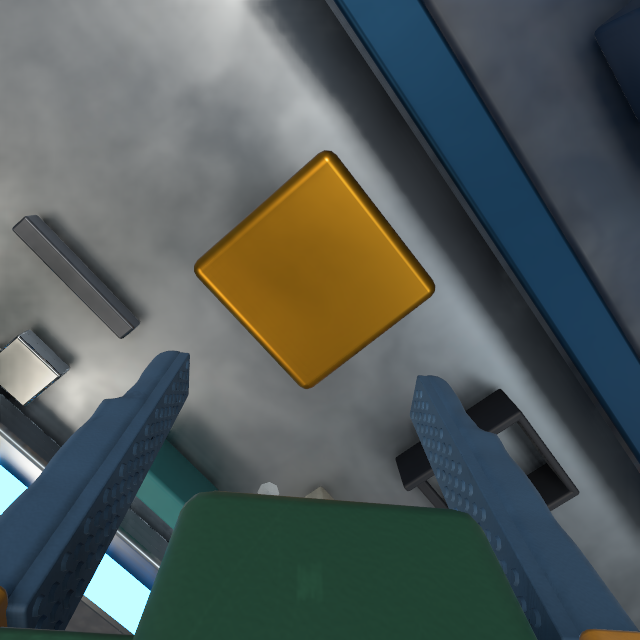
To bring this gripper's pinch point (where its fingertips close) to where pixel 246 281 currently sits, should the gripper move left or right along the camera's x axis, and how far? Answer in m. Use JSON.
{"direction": "left", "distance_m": 0.030}

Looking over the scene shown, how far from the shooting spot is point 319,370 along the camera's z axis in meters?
0.242

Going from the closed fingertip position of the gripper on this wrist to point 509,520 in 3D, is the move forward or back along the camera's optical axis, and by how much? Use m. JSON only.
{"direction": "back", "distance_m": 0.070}

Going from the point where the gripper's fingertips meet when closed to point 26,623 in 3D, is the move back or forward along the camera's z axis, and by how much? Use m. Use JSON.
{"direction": "back", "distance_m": 0.099}

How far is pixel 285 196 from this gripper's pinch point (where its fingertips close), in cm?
9.5

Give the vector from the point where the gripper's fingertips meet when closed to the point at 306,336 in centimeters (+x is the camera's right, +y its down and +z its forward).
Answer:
(-0.1, -1.5, 6.9)

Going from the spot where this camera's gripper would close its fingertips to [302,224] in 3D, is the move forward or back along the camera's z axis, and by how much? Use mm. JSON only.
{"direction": "forward", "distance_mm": 52}

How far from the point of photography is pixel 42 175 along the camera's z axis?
27.1cm

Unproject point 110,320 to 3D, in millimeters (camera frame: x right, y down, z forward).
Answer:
(-129, 0, 285)

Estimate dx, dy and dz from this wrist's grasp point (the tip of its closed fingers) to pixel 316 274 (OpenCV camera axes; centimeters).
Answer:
(0.4, -4.6, 6.0)

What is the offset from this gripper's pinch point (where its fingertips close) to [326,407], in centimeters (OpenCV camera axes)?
(1.1, 3.7, 15.5)

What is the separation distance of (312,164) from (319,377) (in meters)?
0.107

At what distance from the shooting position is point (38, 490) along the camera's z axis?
0.089 meters

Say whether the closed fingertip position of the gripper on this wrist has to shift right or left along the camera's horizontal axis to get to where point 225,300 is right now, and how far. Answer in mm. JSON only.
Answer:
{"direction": "left", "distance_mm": 41}

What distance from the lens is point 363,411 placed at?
0.323 m

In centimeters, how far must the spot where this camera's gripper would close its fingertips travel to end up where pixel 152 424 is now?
5.9

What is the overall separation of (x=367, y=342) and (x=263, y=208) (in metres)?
0.085

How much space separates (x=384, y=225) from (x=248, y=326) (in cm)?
8.4

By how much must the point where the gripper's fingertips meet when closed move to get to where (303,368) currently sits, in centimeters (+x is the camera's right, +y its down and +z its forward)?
(-0.2, 0.2, 7.5)

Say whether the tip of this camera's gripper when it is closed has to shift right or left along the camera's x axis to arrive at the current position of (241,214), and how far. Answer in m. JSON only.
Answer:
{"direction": "left", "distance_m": 0.041}
